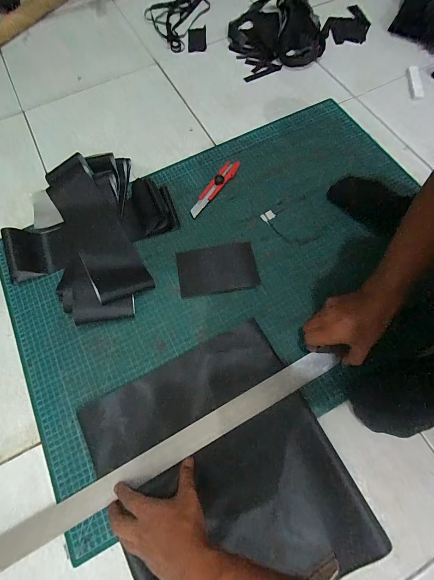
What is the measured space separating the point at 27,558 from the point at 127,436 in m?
0.20

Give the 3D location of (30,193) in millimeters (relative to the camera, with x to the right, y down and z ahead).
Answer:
(-432, -224, 588)

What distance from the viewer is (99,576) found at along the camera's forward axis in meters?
0.39

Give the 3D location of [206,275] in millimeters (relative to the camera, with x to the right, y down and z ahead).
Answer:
(-23, -31, 536)

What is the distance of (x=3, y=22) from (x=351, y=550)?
154.4 cm

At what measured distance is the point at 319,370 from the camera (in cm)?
46.8

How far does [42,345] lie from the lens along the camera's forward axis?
487 mm

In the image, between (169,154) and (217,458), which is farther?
(169,154)

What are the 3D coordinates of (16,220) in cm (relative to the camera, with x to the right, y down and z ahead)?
(-44.7, -15.5, 56.7)

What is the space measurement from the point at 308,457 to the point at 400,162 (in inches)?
25.81

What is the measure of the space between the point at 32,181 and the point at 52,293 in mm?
296

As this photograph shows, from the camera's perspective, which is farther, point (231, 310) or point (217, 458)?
point (231, 310)

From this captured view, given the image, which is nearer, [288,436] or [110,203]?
[288,436]

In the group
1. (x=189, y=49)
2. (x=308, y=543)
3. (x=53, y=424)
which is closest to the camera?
(x=308, y=543)

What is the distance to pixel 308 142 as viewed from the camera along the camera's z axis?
2.111ft

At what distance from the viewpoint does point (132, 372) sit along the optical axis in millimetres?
474

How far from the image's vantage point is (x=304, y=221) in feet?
1.88

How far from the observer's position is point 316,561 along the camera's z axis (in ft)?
1.29

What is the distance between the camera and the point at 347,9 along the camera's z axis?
822 millimetres

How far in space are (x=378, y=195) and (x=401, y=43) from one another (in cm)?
58.7

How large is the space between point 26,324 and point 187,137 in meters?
0.55

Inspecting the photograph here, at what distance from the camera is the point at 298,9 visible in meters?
0.73

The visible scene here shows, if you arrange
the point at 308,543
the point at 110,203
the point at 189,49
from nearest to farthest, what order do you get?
the point at 308,543 → the point at 110,203 → the point at 189,49
